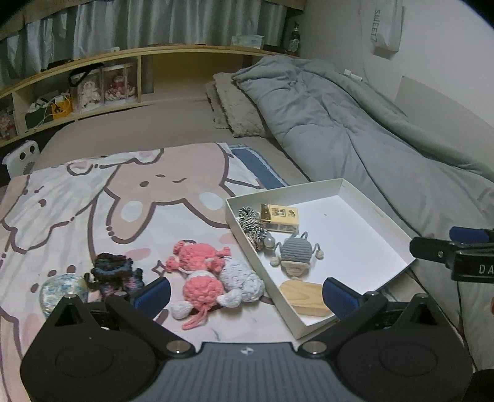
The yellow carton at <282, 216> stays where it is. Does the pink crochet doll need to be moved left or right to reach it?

Right.

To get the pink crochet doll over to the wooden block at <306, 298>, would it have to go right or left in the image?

Right.

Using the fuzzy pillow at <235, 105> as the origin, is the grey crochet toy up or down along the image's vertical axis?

Down.

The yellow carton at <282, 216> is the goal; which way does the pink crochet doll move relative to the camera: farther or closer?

Farther.

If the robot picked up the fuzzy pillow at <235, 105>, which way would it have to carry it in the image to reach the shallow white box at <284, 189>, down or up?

Down.

